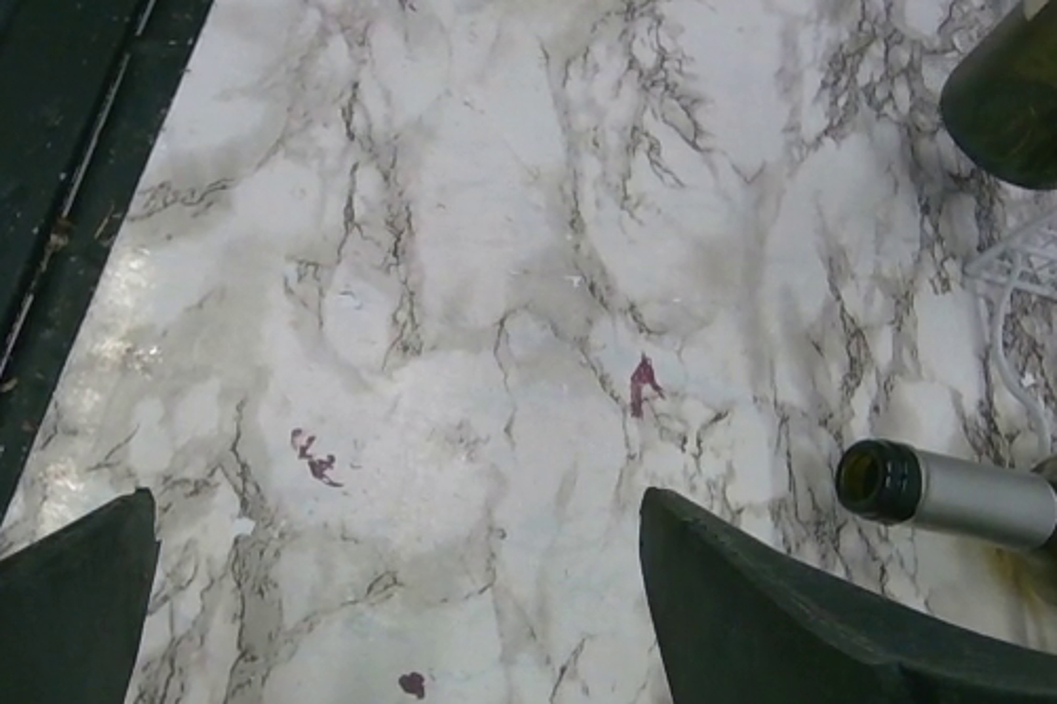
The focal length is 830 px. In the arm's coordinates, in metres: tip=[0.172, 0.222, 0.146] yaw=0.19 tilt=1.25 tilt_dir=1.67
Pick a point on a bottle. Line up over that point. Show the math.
Bottle: pixel (1017, 100)
Where the gripper would land: (305, 609)
Error right in the picture ≈ 0.273 m
Error up in the picture ≈ 0.199 m
Picture right, in the arm's axes = (cos(yaw), sin(yaw)) = (cos(0.19), sin(0.19)) = (0.982, 0.189)
Picture up, in the arm's axes = (-sin(yaw), cos(yaw)) = (-0.189, 0.982)
Move = error right * picture right + error up * picture up = 0.273 * (0.982, 0.189) + 0.199 * (-0.189, 0.982) = (0.230, 0.247) m
New position = tip + move = (0.172, 0.222) + (0.230, 0.247) = (0.402, 0.469) m
Distance to move = sqrt(0.230^2 + 0.247^2) = 0.338 m
Already lined up (within 0.02 m)? 0.338 >= 0.02, so no
